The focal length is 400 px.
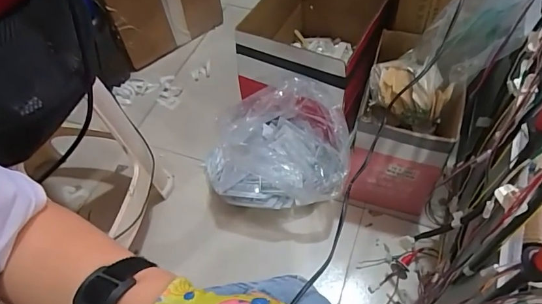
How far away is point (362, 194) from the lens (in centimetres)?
84.7

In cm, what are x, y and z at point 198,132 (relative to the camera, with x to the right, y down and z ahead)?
(-17.9, -4.5, 101.4)

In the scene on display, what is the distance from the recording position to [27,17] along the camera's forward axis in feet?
1.337

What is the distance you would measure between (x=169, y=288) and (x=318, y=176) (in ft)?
1.924

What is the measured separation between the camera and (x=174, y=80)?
115.2 cm

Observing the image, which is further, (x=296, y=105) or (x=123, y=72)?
(x=123, y=72)

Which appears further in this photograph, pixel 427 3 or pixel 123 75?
pixel 123 75

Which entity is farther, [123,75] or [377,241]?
[123,75]

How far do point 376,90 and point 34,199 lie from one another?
1.997ft

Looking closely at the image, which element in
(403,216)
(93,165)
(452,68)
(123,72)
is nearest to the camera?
(452,68)

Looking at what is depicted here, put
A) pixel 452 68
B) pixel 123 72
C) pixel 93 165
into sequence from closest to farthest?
1. pixel 452 68
2. pixel 93 165
3. pixel 123 72

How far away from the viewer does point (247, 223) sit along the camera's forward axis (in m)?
0.863

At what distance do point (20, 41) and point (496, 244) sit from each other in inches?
22.21

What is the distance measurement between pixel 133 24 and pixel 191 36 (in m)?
0.197

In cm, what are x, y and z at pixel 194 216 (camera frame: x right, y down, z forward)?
(-16.7, 14.6, 87.9)

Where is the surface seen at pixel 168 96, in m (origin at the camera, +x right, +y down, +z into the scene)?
(-0.279, -0.147, 1.118)

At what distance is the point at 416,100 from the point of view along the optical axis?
0.748m

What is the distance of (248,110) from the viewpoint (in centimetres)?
79.8

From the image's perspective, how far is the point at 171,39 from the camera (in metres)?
1.209

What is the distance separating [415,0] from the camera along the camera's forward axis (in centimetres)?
83.1

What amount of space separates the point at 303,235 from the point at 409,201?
9.11 inches

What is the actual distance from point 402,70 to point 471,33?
14.2 centimetres

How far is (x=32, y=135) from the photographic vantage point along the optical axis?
41.2 centimetres
